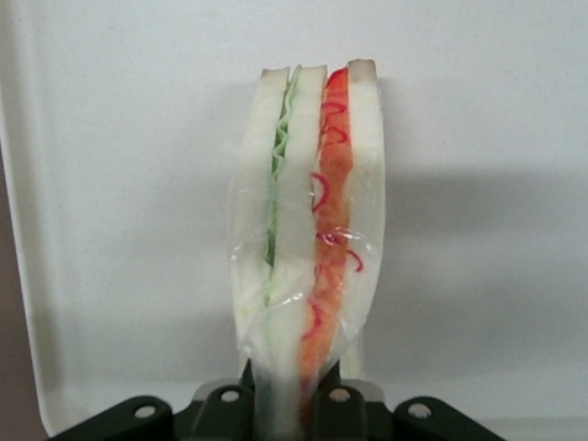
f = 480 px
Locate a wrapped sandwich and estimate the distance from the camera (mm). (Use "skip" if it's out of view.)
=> (308,237), 148 millimeters
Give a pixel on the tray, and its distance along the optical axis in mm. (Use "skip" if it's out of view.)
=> (554,149), 214 millimeters
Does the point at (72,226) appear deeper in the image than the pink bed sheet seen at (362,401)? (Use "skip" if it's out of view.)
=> skip
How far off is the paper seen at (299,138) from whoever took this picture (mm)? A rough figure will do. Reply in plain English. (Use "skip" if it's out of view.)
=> skip
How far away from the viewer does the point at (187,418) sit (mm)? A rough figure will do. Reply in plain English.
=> Estimated at 119 millimeters.
